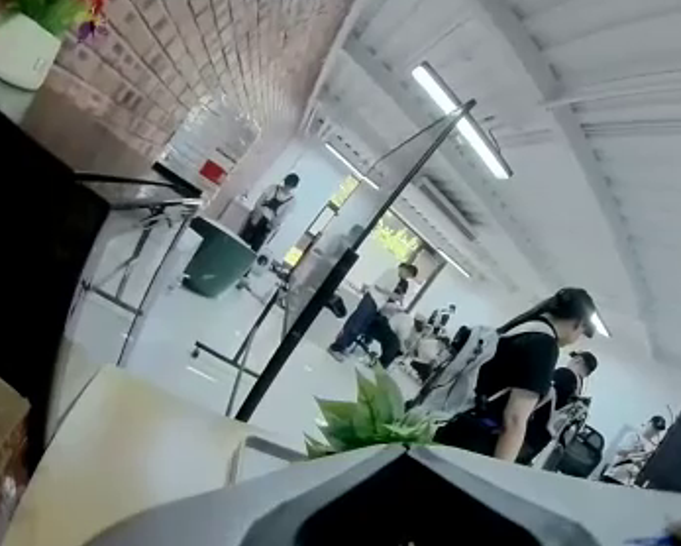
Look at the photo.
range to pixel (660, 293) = 201.8 centimetres
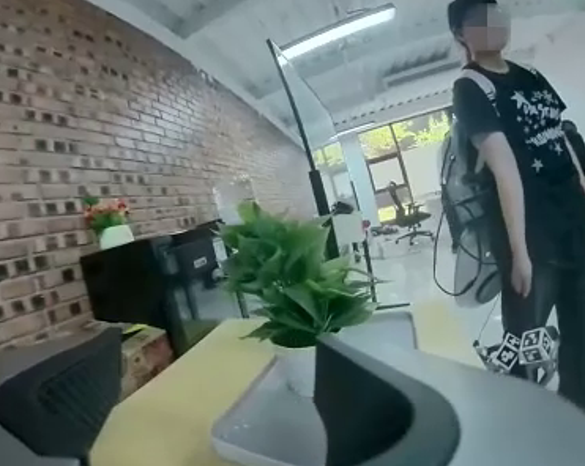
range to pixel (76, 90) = 63.4 centimetres
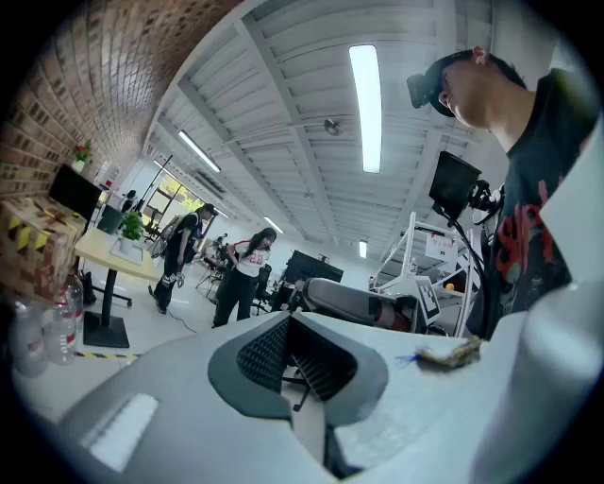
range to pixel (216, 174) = 368.0 centimetres
